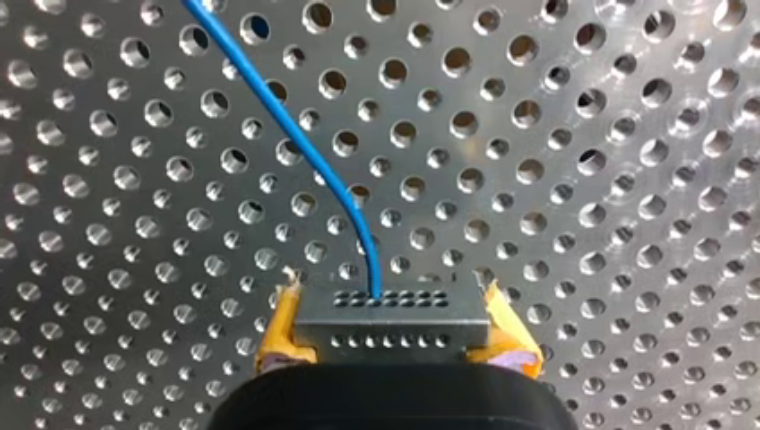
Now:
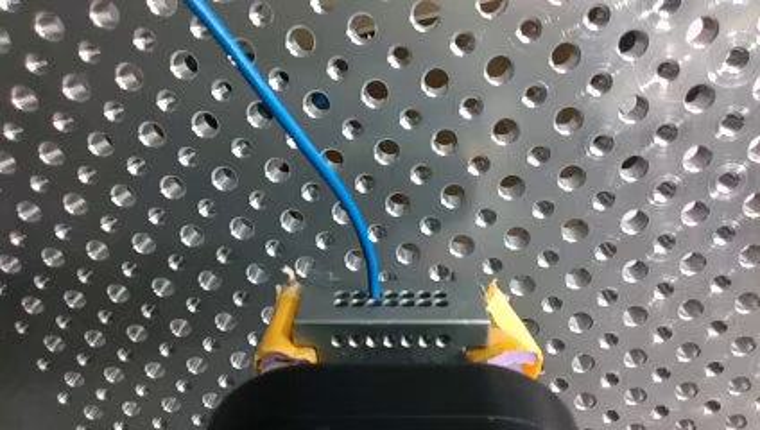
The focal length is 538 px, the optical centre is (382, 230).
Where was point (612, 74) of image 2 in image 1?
[569, 67]
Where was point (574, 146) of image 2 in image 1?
[536, 140]
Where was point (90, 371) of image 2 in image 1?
[89, 359]
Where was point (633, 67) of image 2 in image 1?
[591, 60]
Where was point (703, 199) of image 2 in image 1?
[660, 193]
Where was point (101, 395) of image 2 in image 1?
[100, 383]
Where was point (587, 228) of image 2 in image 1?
[551, 219]
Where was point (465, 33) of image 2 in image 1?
out of view
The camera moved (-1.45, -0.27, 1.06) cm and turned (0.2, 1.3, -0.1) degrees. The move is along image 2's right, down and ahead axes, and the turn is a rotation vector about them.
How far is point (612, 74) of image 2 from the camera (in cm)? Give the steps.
Same point in image 1: (569, 67)
Lens distortion: small
Without the rotation = (569, 67) rotated by (-0.2, -1.3, 0.1) degrees = (556, 71)
Disparity in x = 556 - 612 = -56 px
Pixels from centre = 556 - 382 = 174 px
Depth = (focal length · move right - pixels from centre · move ahead) / disparity = (538 · (-1.45) - 174 · 1.06) / (-56) = (-780.1 - 184.44) / (-56) = -964.54 / (-56) = 17.2 cm
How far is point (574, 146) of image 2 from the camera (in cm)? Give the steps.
Same point in image 1: (536, 140)
Lens distortion: small
Without the rotation = (536, 140) rotated by (-0.2, -1.3, 0.1) degrees = (523, 143)
Disparity in x = 523 - 574 = -51 px
Pixels from centre = 523 - 382 = 141 px
Depth = (focal length · move right - pixels from centre · move ahead) / disparity = (538 · (-1.45) - 141 · 1.06) / (-51) = (-780.1 - 149.46) / (-51) = -929.56 / (-51) = 18.2 cm
